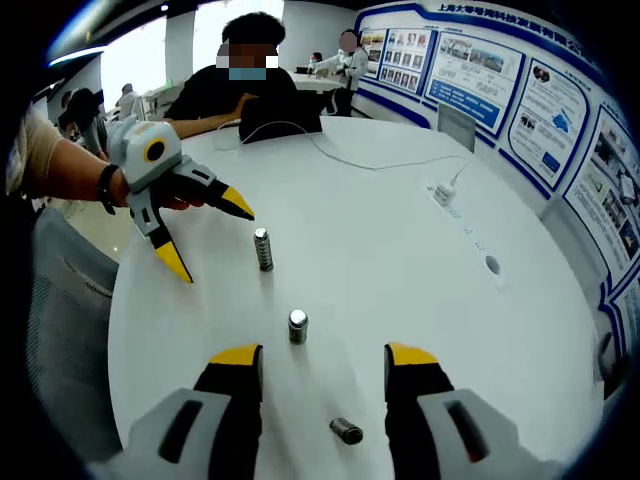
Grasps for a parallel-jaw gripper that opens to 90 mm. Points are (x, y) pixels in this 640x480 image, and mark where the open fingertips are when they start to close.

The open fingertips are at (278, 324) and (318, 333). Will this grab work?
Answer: Yes

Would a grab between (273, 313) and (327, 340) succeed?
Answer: Yes

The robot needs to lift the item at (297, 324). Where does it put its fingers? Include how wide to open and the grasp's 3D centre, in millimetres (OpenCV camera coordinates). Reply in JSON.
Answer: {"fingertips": [[277, 329], [318, 330]], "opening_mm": 36, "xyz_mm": [-22, 72, 170]}

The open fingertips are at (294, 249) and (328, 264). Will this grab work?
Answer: No

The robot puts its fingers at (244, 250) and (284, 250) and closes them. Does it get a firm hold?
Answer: Yes

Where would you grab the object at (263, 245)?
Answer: [[250, 255], [277, 250]]

